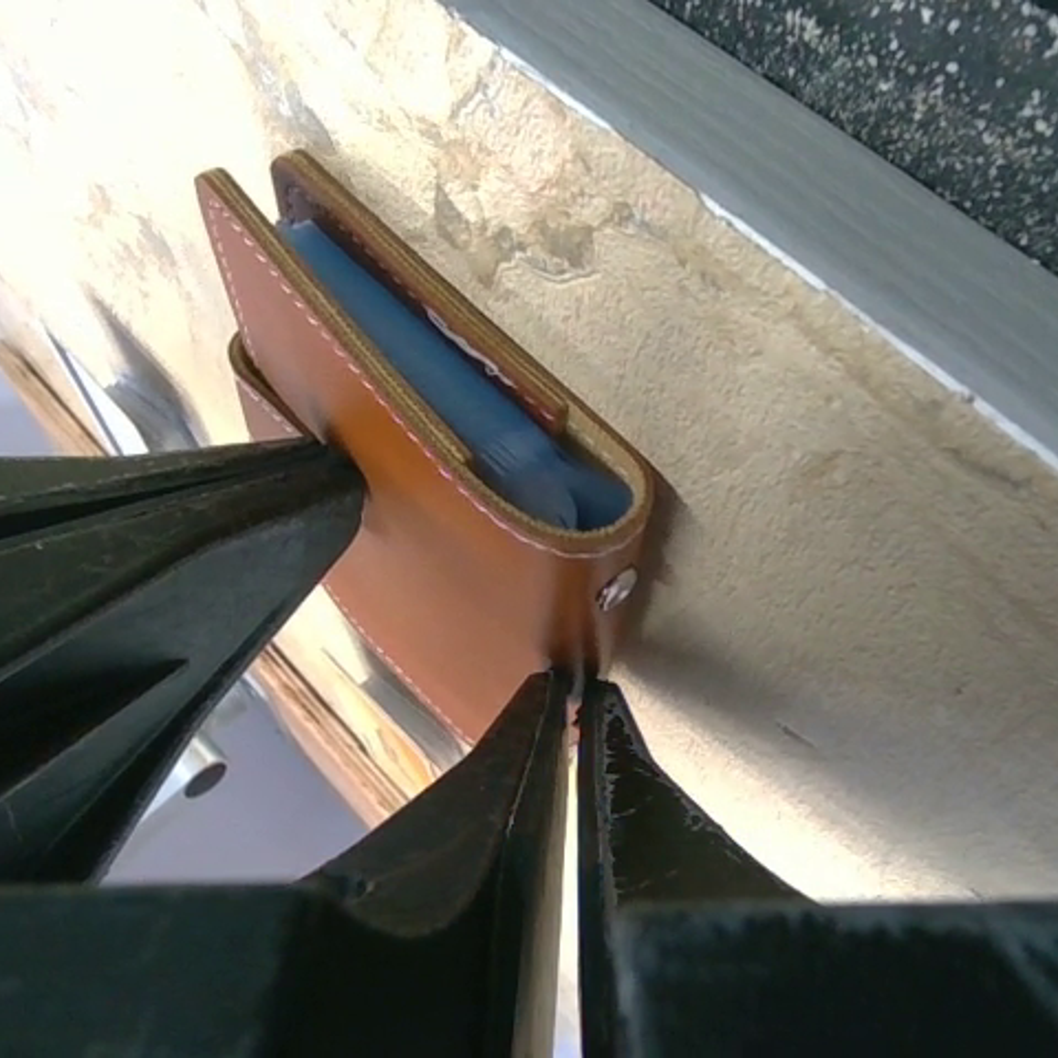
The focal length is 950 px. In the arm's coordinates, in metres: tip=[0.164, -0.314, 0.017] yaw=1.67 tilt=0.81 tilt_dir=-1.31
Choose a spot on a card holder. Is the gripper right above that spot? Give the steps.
Card holder: pixel (479, 594)
Spot straight below the gripper: (620, 655)
Offset right in the picture ≈ -0.013 m
Offset up in the picture ≈ 0.020 m
Picture right, in the arm's axes = (cos(yaw), sin(yaw)) = (cos(1.67), sin(1.67)) = (-0.099, 0.995)
Picture up, in the arm's axes = (-sin(yaw), cos(yaw)) = (-0.995, -0.099)
Move = offset right * picture right + offset up * picture up = -0.013 * (-0.099, 0.995) + 0.020 * (-0.995, -0.099) = (-0.019, -0.015) m
Goal = tip + move = (0.164, -0.314) + (-0.019, -0.015) = (0.145, -0.329) m
Distance to move = sqrt((-0.019)^2 + (-0.015)^2) = 0.024 m
Lined up (within 0.02 m)? 0.024 >= 0.02, so no
